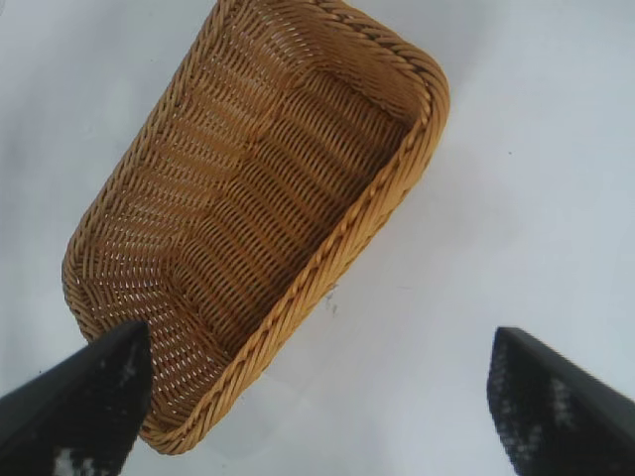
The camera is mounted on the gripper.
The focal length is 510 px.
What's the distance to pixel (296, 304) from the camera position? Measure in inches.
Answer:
10.7 inches
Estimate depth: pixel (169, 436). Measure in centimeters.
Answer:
29.4 centimeters
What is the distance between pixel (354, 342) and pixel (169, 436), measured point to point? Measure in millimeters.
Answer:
127 millimeters
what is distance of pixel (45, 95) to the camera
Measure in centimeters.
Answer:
54.7 centimeters
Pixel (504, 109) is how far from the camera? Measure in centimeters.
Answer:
31.1 centimeters
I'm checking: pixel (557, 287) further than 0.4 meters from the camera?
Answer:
No
